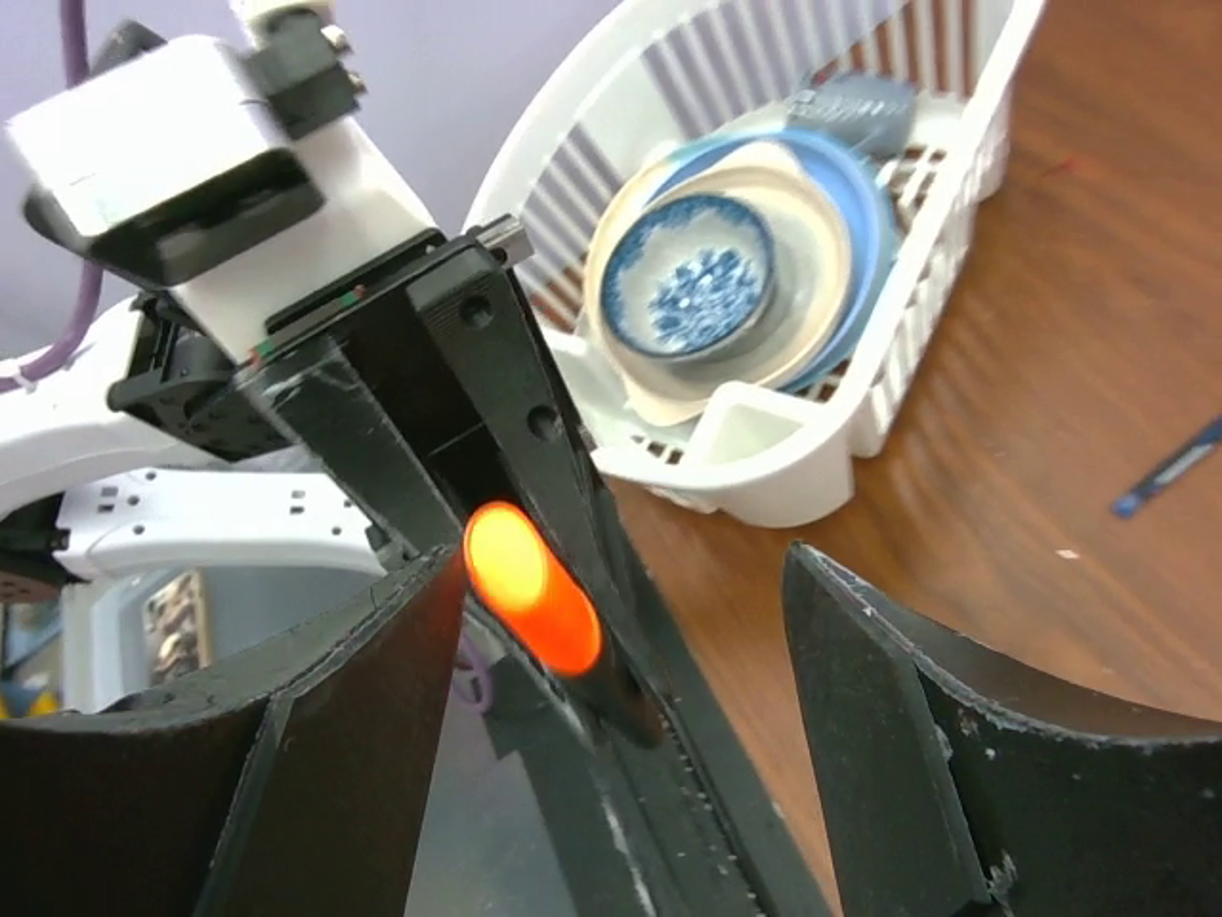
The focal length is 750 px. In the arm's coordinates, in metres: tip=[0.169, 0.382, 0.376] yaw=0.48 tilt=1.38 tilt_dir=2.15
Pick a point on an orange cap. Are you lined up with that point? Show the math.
Orange cap: pixel (516, 572)
Spot straight below the gripper: (892, 755)
Gap right in the image ≈ -0.018 m
Gap up in the image ≈ -0.003 m
Image right, in the arm's axes = (cos(yaw), sin(yaw)) = (cos(0.48), sin(0.48)) = (0.887, 0.462)
Image up, in the arm's axes = (-sin(yaw), cos(yaw)) = (-0.462, 0.887)
Move = gap right × image right + gap up × image up = -0.018 × (0.887, 0.462) + (-0.003) × (-0.462, 0.887) = (-0.015, -0.011) m
New position = tip + move = (0.169, 0.382) + (-0.015, -0.011) = (0.154, 0.371) m
Distance to move = √((-0.015)² + (-0.011)²) = 0.019 m
Lined up (within 0.02 m)? 0.019 < 0.02, so yes
